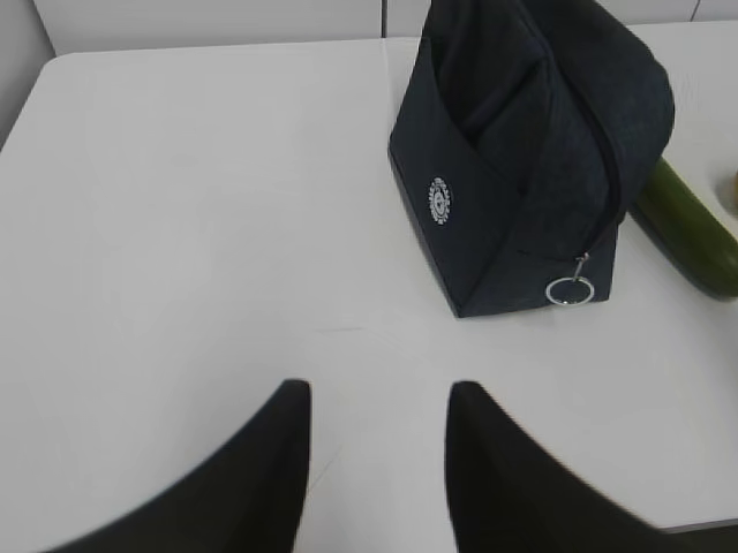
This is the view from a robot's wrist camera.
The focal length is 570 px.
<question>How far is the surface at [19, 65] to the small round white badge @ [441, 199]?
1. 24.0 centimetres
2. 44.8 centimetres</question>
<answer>2</answer>
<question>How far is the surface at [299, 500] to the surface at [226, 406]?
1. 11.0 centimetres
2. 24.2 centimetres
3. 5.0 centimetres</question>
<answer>2</answer>
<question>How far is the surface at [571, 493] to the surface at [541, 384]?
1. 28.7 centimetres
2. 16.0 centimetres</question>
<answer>1</answer>
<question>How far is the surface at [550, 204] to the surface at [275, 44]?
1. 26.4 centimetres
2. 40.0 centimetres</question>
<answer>2</answer>
